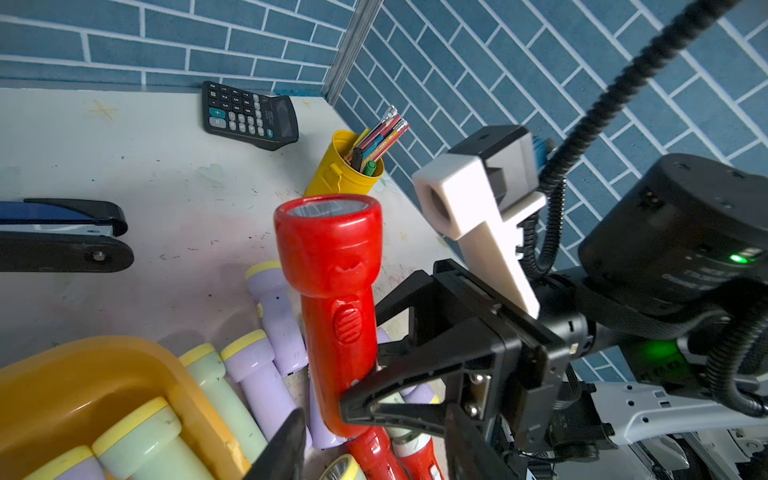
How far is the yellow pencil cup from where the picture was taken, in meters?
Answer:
0.400 meters
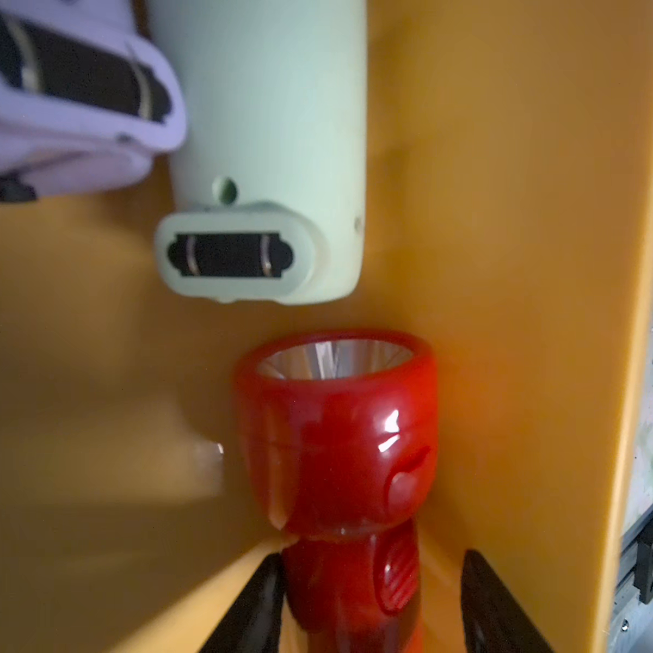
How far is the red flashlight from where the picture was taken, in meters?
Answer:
0.066 meters
